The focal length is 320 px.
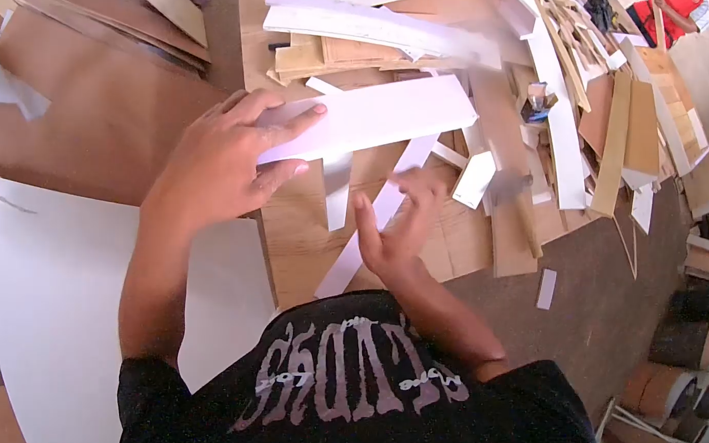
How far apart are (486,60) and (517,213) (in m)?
0.446

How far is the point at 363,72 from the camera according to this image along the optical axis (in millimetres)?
830

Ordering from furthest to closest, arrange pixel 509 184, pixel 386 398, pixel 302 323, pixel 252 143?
pixel 509 184 → pixel 302 323 → pixel 386 398 → pixel 252 143

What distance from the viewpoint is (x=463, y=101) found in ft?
1.104

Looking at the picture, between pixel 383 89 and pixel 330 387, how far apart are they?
1.127 feet

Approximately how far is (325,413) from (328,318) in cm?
23.7

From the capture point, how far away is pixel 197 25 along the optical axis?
1.332 metres

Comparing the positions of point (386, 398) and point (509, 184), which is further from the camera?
point (509, 184)

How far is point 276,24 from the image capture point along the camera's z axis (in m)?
0.715

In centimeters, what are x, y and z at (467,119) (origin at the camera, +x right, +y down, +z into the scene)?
(13.6, -11.7, 34.4)

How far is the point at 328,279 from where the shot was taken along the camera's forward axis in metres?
0.703

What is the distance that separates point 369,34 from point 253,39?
36.6cm

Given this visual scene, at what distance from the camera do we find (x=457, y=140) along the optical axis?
2.715 feet

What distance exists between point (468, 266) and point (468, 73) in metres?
0.550

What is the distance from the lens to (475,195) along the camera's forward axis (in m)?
0.752

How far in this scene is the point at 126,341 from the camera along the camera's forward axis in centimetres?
27.8

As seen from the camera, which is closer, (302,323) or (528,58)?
(302,323)

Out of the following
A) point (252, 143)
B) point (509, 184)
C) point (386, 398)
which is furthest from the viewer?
point (509, 184)

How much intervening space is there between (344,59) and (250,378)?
0.786 metres

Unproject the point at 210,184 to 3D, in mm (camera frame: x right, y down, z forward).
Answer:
(-117, -28, 237)

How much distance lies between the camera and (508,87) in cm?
78.8

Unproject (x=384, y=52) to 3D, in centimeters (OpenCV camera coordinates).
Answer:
(9.5, -47.6, 80.3)
